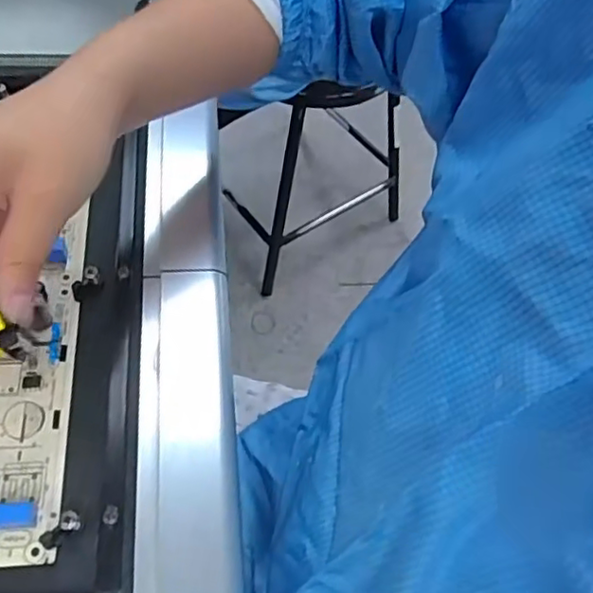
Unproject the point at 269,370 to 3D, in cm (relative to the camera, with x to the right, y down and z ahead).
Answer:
(-5.2, 12.9, 114.3)

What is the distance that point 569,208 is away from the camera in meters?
0.208

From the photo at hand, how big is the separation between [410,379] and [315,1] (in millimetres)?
206

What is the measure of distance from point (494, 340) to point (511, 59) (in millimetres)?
116

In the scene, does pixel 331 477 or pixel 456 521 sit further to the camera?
pixel 331 477

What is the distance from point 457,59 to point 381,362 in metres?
0.152

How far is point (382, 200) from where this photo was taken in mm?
1326

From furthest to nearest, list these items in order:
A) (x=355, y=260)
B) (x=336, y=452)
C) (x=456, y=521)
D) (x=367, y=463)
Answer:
(x=355, y=260) → (x=336, y=452) → (x=367, y=463) → (x=456, y=521)

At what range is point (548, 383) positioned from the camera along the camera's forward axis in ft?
0.668

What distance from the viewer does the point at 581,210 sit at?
205 mm

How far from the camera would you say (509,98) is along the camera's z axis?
258mm

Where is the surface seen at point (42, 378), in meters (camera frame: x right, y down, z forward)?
(-0.134, 0.042, 0.325)

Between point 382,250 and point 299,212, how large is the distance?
0.220m

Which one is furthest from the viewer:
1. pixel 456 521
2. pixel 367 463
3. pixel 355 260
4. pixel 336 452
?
pixel 355 260

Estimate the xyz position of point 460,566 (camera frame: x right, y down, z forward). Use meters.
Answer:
(0.054, 0.089, 0.224)

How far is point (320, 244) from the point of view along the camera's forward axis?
4.325 feet

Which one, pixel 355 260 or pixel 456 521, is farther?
pixel 355 260

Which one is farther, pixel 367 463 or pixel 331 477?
pixel 331 477

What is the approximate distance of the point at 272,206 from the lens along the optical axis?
133.9cm

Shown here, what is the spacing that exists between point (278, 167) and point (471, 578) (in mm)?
1145

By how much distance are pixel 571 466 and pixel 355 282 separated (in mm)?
1093

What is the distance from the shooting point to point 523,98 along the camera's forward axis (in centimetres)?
25.2

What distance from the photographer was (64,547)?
0.953ft
